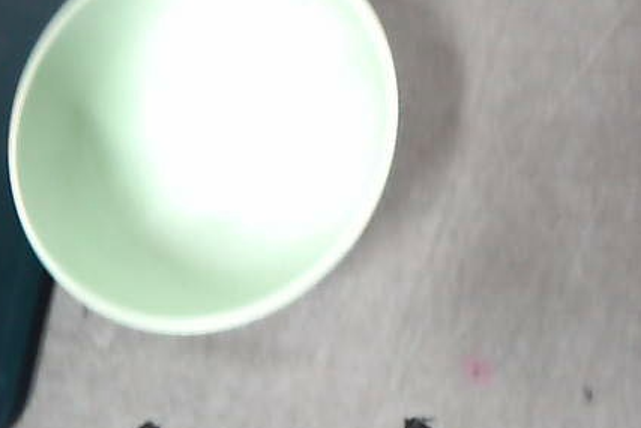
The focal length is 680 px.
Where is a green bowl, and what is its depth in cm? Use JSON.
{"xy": [201, 132], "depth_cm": 28.8}
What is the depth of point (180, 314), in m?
0.222
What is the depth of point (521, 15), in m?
0.263
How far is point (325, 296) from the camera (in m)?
0.263
